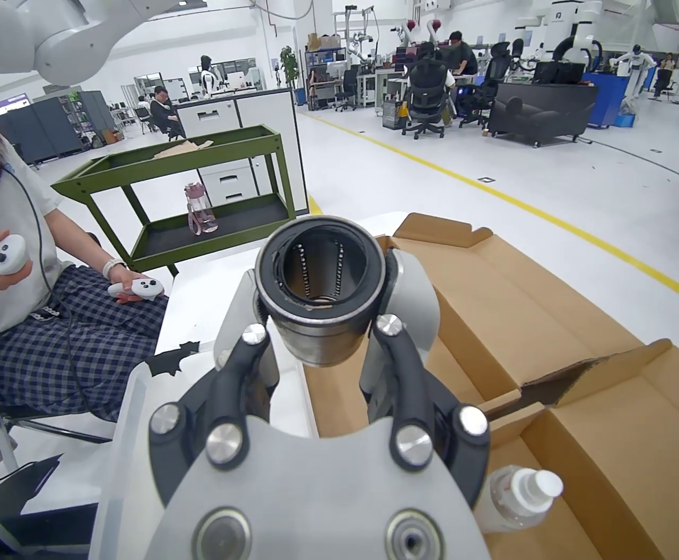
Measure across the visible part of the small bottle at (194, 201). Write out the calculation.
Physical span ≈ 21.2 cm
Opposite edges: (189, 184), (205, 232)
Span in pixels = sqrt((205 - 189)^2 + (232 - 184)^2) = 51 px
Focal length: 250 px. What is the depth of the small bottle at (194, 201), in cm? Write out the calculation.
Depth = focal length * physical span / span in pixels = 250 * 21.2 / 51 = 103.9 cm
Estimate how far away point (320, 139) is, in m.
4.173
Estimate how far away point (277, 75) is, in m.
5.643
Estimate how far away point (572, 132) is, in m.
3.022
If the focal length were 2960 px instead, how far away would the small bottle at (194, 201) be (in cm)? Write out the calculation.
Depth = focal length * physical span / span in pixels = 2960 * 21.2 / 51 = 1230.4 cm
